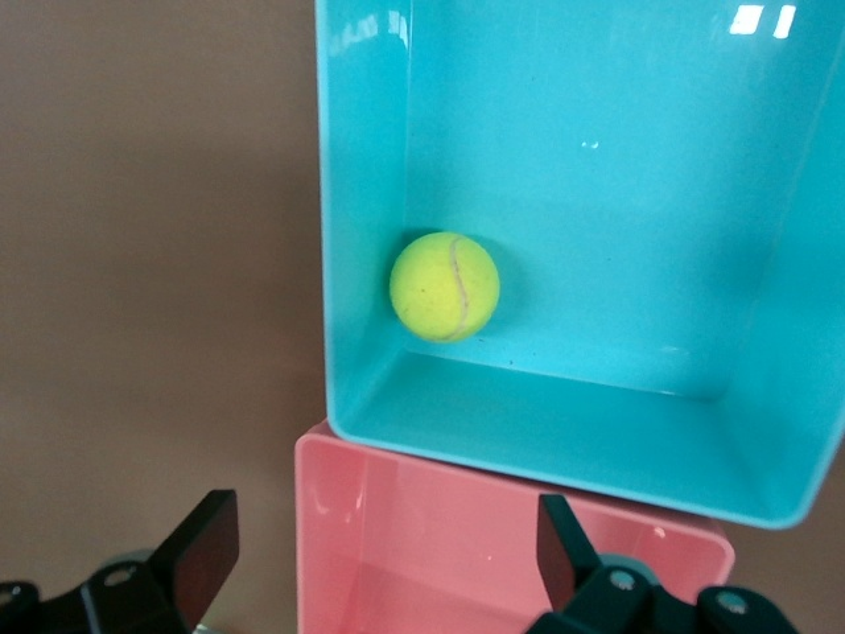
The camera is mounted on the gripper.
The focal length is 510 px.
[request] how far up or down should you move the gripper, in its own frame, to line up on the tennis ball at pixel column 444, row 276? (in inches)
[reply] 2.7 up
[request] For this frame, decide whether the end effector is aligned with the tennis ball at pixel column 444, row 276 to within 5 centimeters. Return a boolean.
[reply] False
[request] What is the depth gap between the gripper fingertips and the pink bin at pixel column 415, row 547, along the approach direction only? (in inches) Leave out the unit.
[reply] 9.3
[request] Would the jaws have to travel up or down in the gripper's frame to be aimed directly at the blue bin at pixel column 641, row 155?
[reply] up
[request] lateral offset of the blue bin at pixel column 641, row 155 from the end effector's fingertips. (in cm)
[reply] 12.6 right
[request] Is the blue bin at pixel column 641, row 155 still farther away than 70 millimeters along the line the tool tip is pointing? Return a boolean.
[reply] True
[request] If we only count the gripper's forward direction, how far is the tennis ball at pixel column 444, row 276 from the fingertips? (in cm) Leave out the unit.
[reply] 11.8
